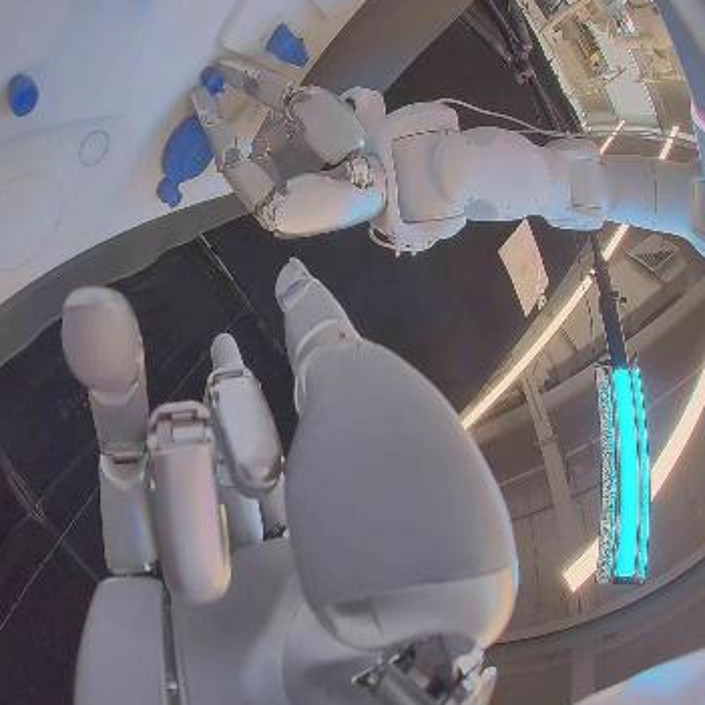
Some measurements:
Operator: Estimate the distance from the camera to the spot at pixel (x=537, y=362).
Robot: About 114.6 inches
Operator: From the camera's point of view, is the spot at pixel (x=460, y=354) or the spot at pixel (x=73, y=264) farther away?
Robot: The spot at pixel (x=460, y=354)
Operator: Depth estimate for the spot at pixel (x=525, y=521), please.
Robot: About 98.0 inches
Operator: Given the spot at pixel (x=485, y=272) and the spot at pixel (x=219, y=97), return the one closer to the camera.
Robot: The spot at pixel (x=219, y=97)
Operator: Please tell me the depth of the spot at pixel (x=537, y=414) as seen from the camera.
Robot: About 95.2 inches
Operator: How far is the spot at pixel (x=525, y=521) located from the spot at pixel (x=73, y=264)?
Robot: About 139.9 inches
